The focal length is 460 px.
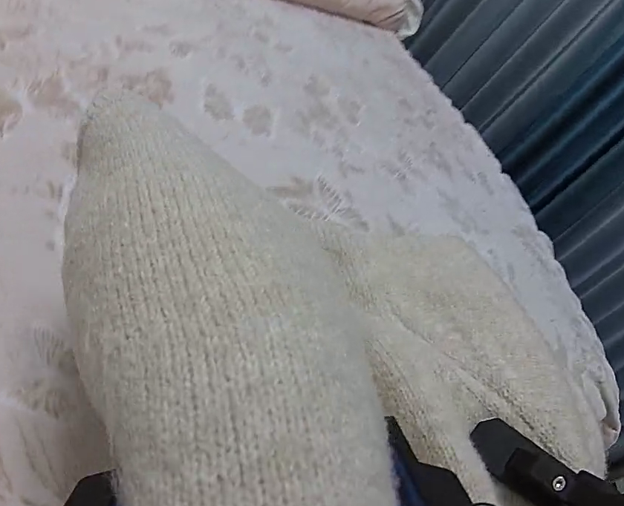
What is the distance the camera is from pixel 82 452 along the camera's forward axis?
9.70 inches

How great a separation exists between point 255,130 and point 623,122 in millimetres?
1291

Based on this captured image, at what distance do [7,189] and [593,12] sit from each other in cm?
180.7

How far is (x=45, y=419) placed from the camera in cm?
24.5

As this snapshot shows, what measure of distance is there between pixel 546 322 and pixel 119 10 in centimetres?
91.6

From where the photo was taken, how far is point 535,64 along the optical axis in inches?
58.49

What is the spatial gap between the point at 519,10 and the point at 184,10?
1.418m

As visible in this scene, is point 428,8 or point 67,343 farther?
point 428,8

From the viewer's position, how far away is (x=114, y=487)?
7.9cm

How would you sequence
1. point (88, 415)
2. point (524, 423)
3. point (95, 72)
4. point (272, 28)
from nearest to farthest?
1. point (524, 423)
2. point (88, 415)
3. point (95, 72)
4. point (272, 28)

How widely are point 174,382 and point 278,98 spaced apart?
674 millimetres

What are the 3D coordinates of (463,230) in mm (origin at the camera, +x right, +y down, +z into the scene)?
(263, -44, 767)

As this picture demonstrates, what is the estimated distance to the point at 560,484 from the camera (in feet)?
0.421

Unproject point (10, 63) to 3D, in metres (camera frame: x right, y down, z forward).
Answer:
(-0.356, -0.248, 0.436)

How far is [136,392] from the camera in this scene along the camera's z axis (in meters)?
0.085

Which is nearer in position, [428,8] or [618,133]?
[618,133]

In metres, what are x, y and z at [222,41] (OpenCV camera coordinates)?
(-0.149, -0.382, 0.745)

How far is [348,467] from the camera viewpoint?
0.264ft

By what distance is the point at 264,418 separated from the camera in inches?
3.20

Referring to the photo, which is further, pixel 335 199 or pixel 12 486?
pixel 335 199

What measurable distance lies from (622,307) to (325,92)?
1141 mm

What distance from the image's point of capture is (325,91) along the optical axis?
2.689ft

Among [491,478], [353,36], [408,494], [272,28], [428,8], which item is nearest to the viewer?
[408,494]
